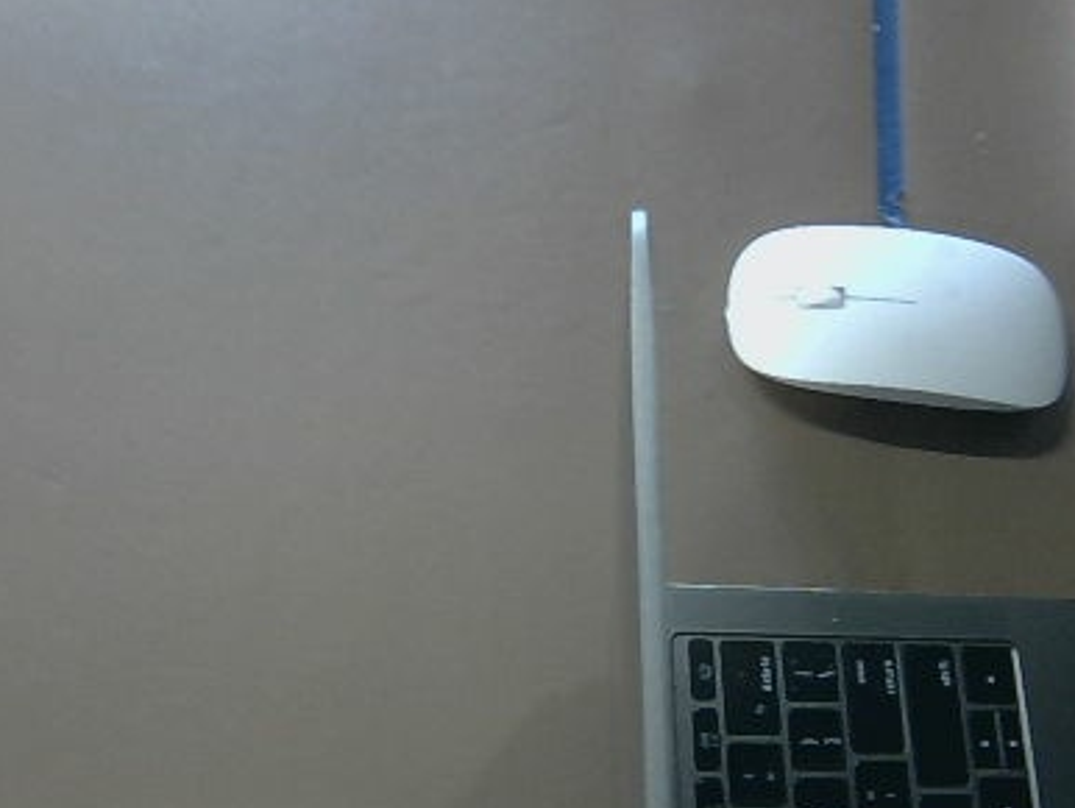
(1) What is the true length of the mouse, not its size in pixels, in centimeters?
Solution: 11.1 centimetres
